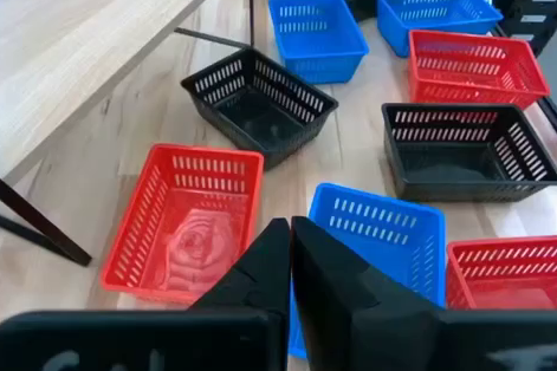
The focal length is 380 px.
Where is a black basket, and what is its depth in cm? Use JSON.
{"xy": [466, 153], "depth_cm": 46.8}
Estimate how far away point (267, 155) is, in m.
0.41
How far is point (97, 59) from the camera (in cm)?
33.5
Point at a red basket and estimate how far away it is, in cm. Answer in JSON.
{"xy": [185, 235], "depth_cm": 39.2}
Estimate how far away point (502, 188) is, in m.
0.39
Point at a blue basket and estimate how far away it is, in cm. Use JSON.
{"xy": [322, 44], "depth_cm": 61.6}
